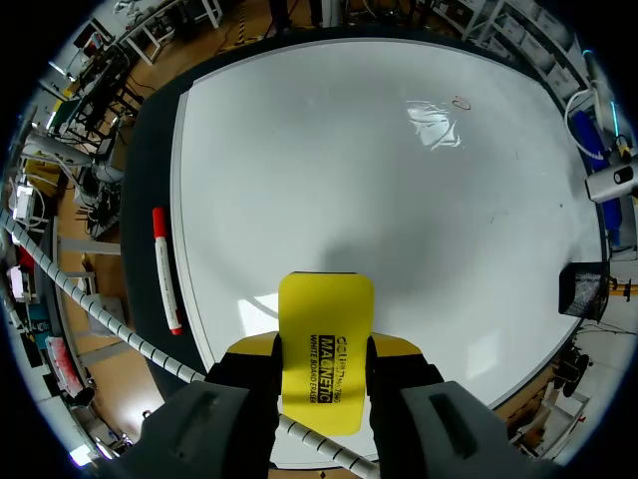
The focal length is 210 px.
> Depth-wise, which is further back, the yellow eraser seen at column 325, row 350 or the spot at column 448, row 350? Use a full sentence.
Of the yellow eraser seen at column 325, row 350 and the spot at column 448, row 350, the more distant from the viewpoint is the spot at column 448, row 350.
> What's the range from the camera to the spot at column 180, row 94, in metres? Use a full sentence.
The depth of the spot at column 180, row 94 is 0.209 metres.
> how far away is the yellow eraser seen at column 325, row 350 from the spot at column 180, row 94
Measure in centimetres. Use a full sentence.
Measured in 3D, the distance from the spot at column 180, row 94 to the yellow eraser seen at column 325, row 350 is 38.6 centimetres.
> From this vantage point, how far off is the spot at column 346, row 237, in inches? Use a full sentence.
Relative to the camera, the spot at column 346, row 237 sits at a depth of 7.1 inches.
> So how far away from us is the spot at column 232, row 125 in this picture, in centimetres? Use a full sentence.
Measured from the camera, the spot at column 232, row 125 is 19.6 centimetres away.
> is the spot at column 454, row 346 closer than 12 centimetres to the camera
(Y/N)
N
